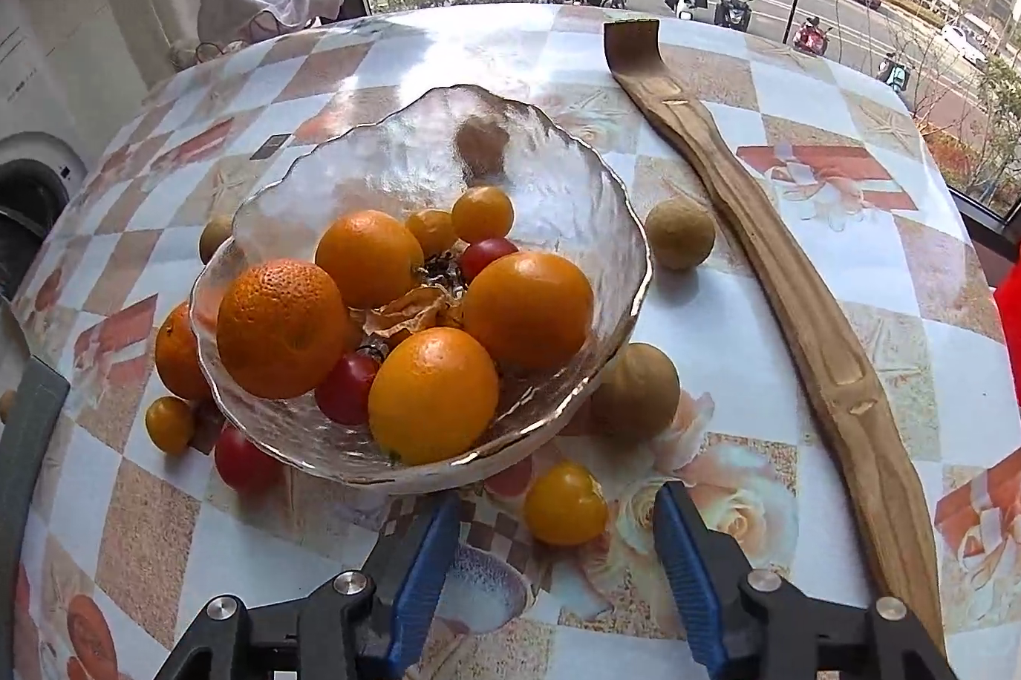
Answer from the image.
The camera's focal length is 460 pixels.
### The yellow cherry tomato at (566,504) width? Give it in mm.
22 mm

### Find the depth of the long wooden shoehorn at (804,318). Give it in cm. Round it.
14 cm

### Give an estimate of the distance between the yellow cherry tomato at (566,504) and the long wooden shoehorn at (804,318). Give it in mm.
101 mm

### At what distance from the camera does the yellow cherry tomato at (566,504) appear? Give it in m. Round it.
0.11 m

